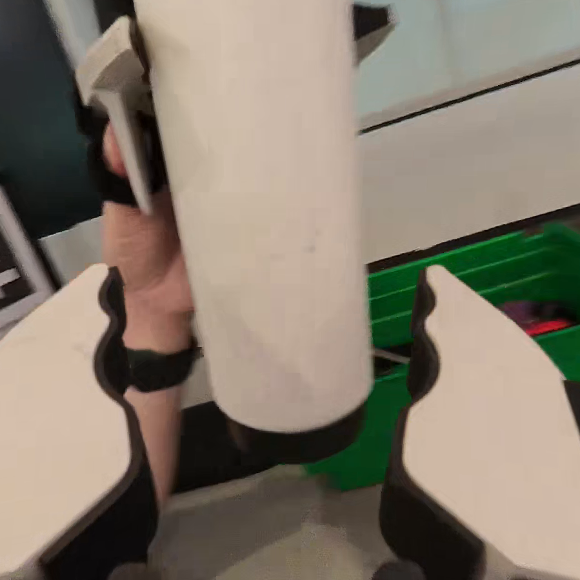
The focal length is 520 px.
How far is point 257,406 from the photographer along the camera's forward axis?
190 mm

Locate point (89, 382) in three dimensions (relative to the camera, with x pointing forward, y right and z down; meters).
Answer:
(0.087, -0.034, 0.016)

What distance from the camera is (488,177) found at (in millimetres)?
2818

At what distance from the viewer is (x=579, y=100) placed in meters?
2.69

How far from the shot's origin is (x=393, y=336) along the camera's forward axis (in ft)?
1.90

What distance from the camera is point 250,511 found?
1.430ft

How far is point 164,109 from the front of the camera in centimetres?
16.7

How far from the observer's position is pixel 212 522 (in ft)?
1.43

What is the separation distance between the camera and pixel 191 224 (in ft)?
0.57

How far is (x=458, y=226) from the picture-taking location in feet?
9.53
